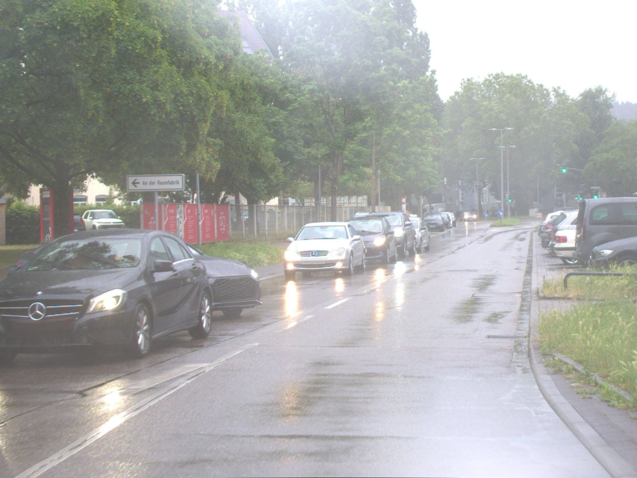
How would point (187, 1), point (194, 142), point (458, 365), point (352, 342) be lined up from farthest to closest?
1. point (187, 1)
2. point (194, 142)
3. point (352, 342)
4. point (458, 365)

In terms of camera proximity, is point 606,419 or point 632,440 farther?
point 606,419

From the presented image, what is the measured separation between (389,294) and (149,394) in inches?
596

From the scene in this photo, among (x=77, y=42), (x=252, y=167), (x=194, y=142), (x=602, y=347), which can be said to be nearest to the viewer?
(x=602, y=347)

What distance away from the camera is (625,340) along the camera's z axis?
12.8 m

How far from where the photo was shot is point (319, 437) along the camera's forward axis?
9.67 meters

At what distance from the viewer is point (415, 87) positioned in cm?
6827

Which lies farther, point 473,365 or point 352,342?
point 352,342

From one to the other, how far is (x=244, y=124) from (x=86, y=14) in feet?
71.1

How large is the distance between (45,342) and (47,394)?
0.53 metres

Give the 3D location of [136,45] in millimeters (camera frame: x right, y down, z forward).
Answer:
(-4526, -4782, 33995)

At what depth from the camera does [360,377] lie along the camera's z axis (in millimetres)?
13367

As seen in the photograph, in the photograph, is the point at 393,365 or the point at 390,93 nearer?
the point at 393,365

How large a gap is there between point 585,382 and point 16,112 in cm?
2157

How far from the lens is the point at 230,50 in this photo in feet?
145

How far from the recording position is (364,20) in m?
54.5

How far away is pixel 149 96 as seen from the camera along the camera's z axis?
34.0 meters

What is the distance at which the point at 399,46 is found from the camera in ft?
176

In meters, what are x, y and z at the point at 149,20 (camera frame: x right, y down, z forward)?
(-4.49, -5.74, 36.13)

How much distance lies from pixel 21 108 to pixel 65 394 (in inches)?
713

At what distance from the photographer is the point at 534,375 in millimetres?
13550

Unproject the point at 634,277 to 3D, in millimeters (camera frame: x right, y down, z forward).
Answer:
(5307, 650, 22824)

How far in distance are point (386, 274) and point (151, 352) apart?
781 inches
